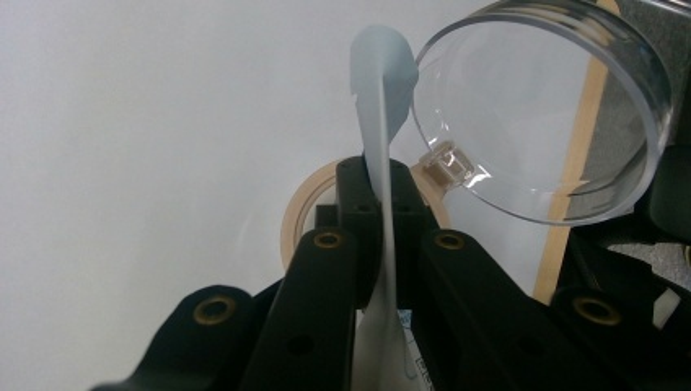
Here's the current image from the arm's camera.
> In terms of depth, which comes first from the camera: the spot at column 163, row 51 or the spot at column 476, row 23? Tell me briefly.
The spot at column 476, row 23 is the nearer one.
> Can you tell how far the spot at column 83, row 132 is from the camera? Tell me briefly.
Around 24.8 cm.
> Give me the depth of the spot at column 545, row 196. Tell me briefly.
Approximately 13.2 cm.
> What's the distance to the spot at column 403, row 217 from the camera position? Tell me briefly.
Maybe 9.0 cm.
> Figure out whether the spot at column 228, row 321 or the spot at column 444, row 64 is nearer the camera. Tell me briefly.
It looks like the spot at column 228, row 321 is nearer.
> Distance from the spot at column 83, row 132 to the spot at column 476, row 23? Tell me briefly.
Approximately 26.8 cm.
